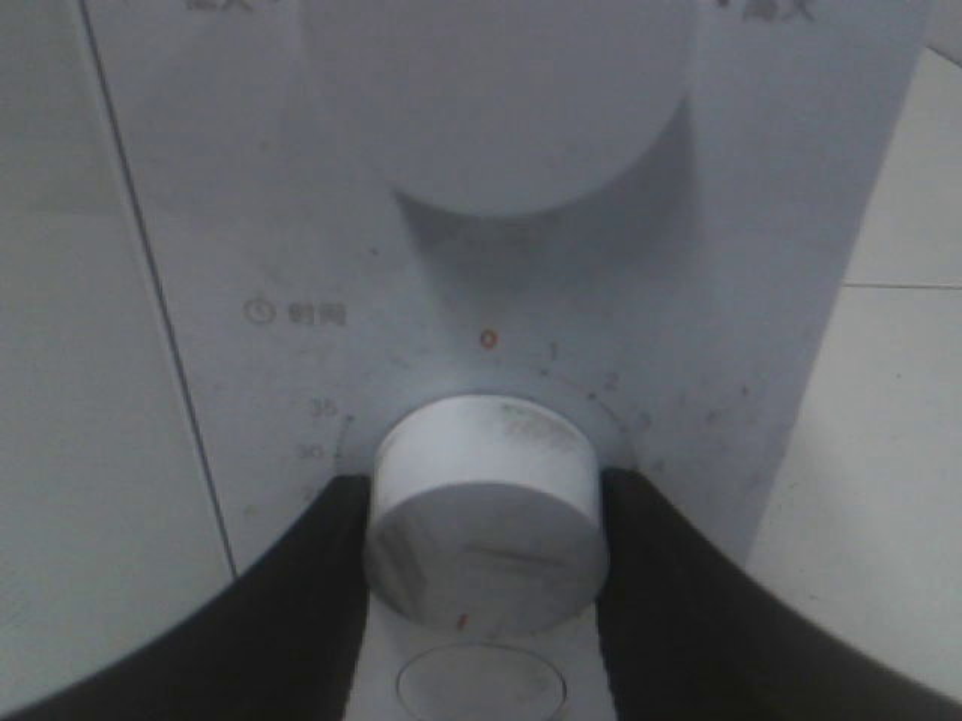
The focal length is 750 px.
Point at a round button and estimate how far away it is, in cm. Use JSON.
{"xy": [481, 684], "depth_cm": 15.5}
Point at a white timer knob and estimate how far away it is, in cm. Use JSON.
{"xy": [490, 511], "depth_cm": 10.2}
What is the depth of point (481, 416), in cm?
10.9
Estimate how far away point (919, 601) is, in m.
0.23
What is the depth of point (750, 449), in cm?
11.9
